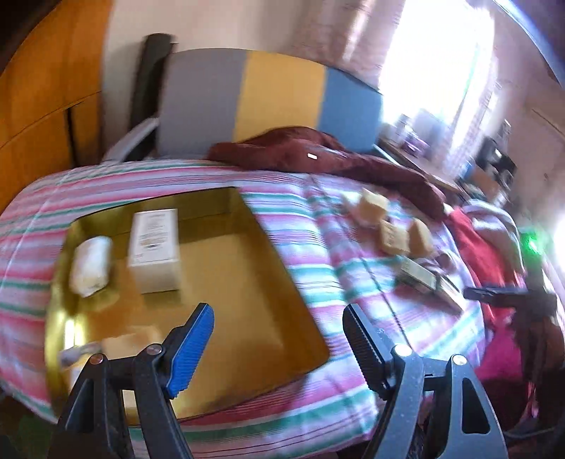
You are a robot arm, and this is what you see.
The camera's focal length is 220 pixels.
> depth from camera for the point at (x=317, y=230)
roughly 38.0 cm
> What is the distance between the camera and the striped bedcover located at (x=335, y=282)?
roughly 30.3 cm
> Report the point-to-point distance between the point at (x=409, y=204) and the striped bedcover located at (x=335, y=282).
roughly 45.4 cm
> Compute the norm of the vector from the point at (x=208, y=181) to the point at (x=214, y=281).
roughly 23.8 cm
